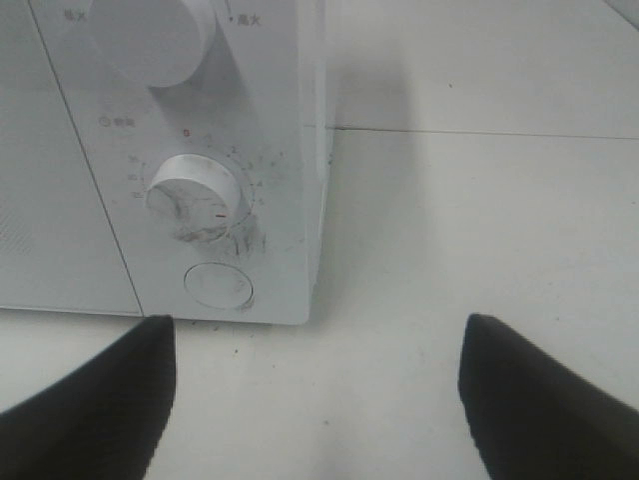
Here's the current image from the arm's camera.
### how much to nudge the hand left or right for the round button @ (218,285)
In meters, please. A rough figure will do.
Left by 0.05 meters.

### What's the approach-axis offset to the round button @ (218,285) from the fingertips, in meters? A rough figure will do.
0.13 meters.

